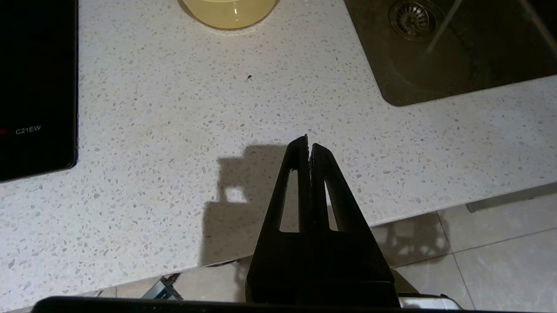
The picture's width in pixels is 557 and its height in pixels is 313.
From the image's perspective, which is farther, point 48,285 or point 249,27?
point 249,27

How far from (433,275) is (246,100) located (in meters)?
0.906

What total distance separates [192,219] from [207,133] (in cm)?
7.9

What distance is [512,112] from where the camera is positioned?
0.887ft

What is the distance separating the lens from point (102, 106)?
271mm

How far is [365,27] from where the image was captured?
303mm

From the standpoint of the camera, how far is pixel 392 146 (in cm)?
25.9

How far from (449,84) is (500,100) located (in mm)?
50

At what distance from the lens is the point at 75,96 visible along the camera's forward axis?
27.0 cm

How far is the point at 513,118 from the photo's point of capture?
268mm

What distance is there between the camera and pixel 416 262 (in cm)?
89.6

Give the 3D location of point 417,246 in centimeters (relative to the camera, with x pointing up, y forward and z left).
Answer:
(-28.5, 93.8, -45.6)

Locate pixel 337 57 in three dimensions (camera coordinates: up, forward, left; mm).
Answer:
(106, 290, -59)

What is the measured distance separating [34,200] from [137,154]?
93 millimetres

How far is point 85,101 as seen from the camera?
0.273 metres

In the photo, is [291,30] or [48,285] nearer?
[48,285]

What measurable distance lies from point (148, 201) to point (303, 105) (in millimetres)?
164

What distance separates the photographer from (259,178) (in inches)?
9.84

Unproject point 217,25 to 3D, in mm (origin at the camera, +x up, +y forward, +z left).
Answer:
(143, 296, 66)

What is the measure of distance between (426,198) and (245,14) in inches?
10.07
